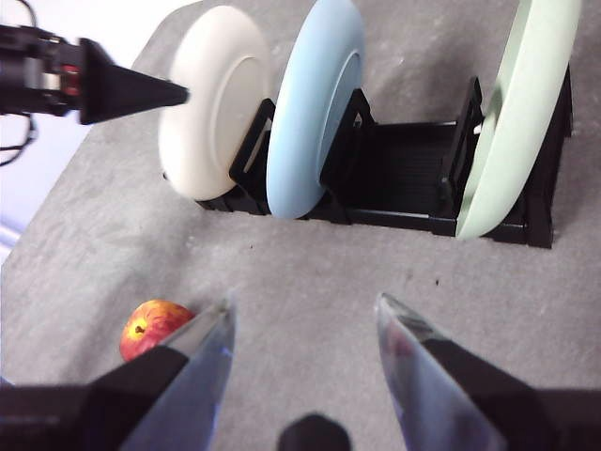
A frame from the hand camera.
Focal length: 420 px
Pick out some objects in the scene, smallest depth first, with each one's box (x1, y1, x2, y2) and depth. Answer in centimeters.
- light green plate: [456, 0, 581, 239]; 20.0 cm
- light blue plate: [267, 0, 364, 218]; 29.8 cm
- cream plate: [159, 6, 270, 200]; 39.3 cm
- red apple: [119, 299, 194, 362]; 41.2 cm
- black dish rack: [197, 69, 572, 248]; 41.9 cm

